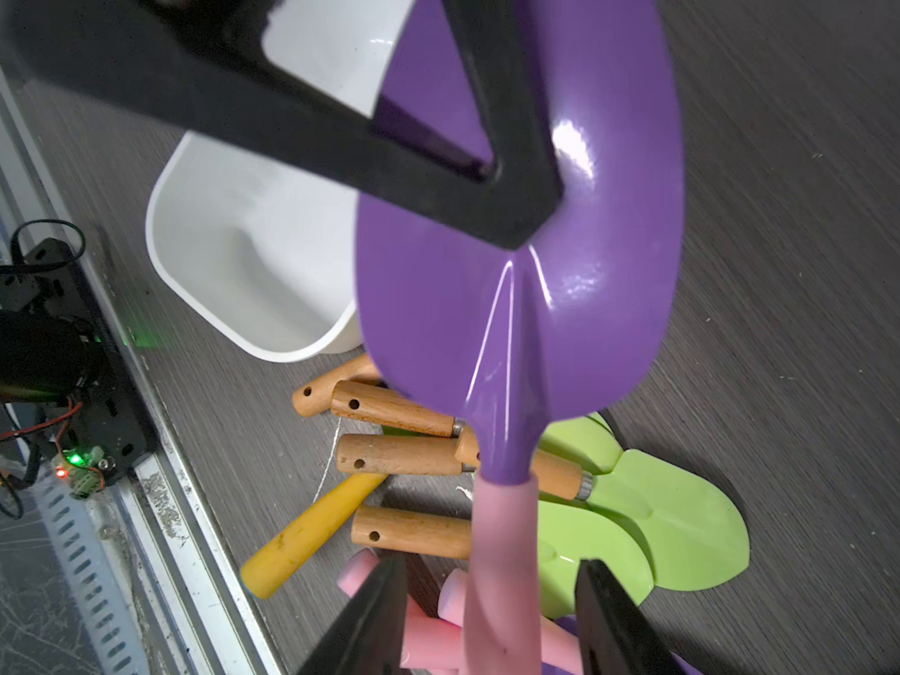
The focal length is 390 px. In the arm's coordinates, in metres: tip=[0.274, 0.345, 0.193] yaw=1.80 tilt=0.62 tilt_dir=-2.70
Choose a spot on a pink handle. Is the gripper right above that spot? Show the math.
Pink handle: pixel (430, 644)
Spot straight below the gripper: (535, 480)
Error right in the picture ≈ -0.059 m
Error up in the picture ≈ -0.085 m
Picture right, in the arm's axes = (cos(yaw), sin(yaw)) = (cos(1.80), sin(1.80)) = (-0.227, 0.974)
Picture up, in the arm's axes = (-sin(yaw), cos(yaw)) = (-0.974, -0.227)
Move = error right × picture right + error up × picture up = -0.059 × (-0.227, 0.974) + (-0.085) × (-0.974, -0.227) = (0.096, -0.038) m
Goal = tip + move = (0.274, 0.345) + (0.096, -0.038) = (0.370, 0.307) m
Length of the move = √(0.096² + (-0.038)²) = 0.103 m
Lined up (within 0.02 m)? 0.103 ≥ 0.02, so no
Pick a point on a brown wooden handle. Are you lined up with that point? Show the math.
Brown wooden handle: pixel (410, 532)
Spot straight below the gripper: (535, 480)
Error right in the picture ≈ -0.077 m
Error up in the picture ≈ -0.032 m
Picture right, in the arm's axes = (cos(yaw), sin(yaw)) = (cos(1.80), sin(1.80)) = (-0.227, 0.974)
Picture up, in the arm's axes = (-sin(yaw), cos(yaw)) = (-0.974, -0.227)
Move = error right × picture right + error up × picture up = -0.077 × (-0.227, 0.974) + (-0.032) × (-0.974, -0.227) = (0.049, -0.068) m
Goal = tip + move = (0.274, 0.345) + (0.049, -0.068) = (0.323, 0.277) m
Length of the move = √(0.049² + (-0.068)²) = 0.084 m
Lined up (within 0.02 m)? 0.084 ≥ 0.02, so no
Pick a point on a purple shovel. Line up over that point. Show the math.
Purple shovel: pixel (516, 340)
Spot straight below the gripper: (535, 480)
Error right in the picture ≈ 0.004 m
Error up in the picture ≈ 0.052 m
Picture right, in the arm's axes = (cos(yaw), sin(yaw)) = (cos(1.80), sin(1.80)) = (-0.227, 0.974)
Picture up, in the arm's axes = (-sin(yaw), cos(yaw)) = (-0.974, -0.227)
Move = error right × picture right + error up × picture up = 0.004 × (-0.227, 0.974) + 0.052 × (-0.974, -0.227) = (-0.052, -0.008) m
Goal = tip + move = (0.274, 0.345) + (-0.052, -0.008) = (0.222, 0.337) m
Length of the move = √((-0.052)² + (-0.008)²) = 0.053 m
Already lined up (within 0.02 m)? 0.053 ≥ 0.02, so no
